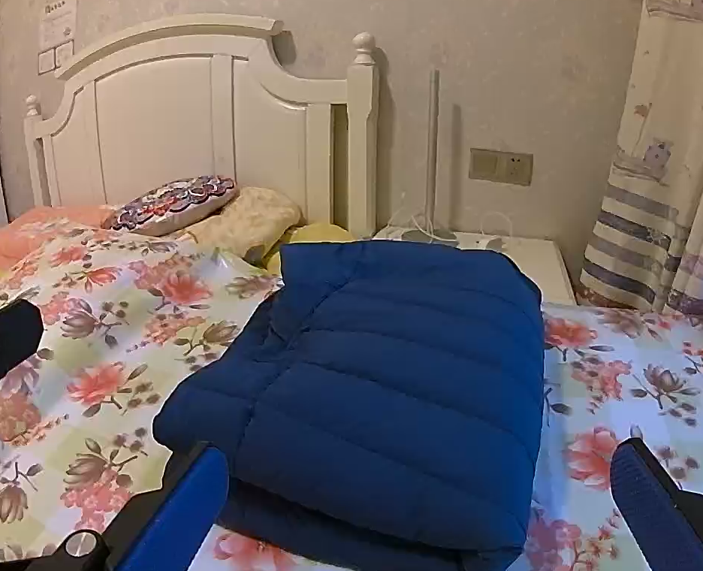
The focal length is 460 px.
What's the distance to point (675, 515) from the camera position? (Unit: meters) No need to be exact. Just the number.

0.06

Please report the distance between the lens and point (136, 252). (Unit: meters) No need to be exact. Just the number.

0.68

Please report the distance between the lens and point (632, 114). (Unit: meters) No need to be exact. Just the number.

0.85

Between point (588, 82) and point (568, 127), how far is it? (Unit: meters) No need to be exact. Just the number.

0.15

